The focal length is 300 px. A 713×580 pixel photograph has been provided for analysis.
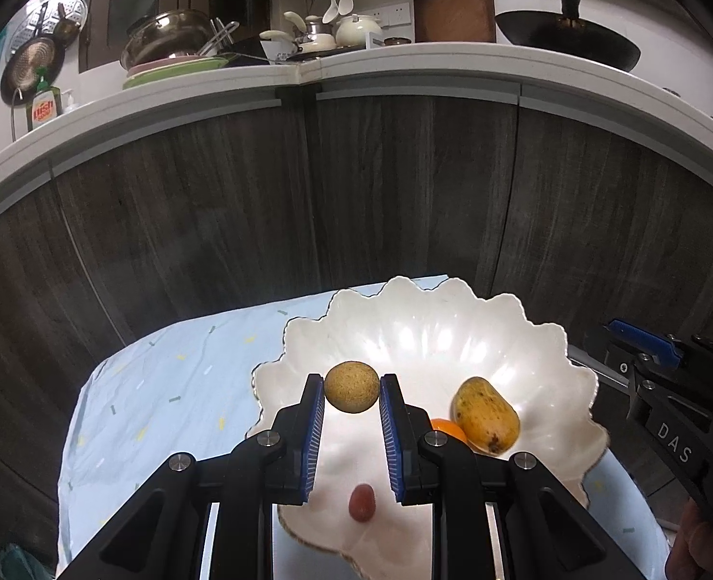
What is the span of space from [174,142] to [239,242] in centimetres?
21.6

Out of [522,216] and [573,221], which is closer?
[573,221]

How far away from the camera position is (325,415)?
24.7 centimetres

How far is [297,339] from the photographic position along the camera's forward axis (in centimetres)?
26.1

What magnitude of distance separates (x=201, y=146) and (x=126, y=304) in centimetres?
26.7

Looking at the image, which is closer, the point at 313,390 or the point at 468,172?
the point at 313,390

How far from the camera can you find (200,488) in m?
0.05

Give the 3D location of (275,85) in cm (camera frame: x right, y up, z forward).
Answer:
(-13.5, 35.1, 40.6)

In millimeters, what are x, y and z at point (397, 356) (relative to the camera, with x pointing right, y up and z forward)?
(42, -69, 300)

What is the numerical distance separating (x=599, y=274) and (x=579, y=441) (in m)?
0.24

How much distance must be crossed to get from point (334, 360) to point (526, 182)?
0.32m

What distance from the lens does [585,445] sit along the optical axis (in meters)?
0.15

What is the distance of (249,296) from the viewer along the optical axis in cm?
55.7

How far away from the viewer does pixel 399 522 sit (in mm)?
164

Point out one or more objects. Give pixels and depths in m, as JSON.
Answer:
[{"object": "white scalloped bowl", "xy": [538, 346], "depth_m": 0.247}, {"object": "round tan fruit", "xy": [351, 386], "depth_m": 0.105}, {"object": "mango", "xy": [486, 421], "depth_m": 0.197}, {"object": "pale blue cloth", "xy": [162, 390], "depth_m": 0.270}, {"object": "red grape-like fruit", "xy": [362, 502], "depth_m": 0.167}, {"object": "white counter", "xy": [403, 71], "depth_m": 0.324}]

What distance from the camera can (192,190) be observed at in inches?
15.35

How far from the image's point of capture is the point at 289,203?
554mm

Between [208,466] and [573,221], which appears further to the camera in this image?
[573,221]
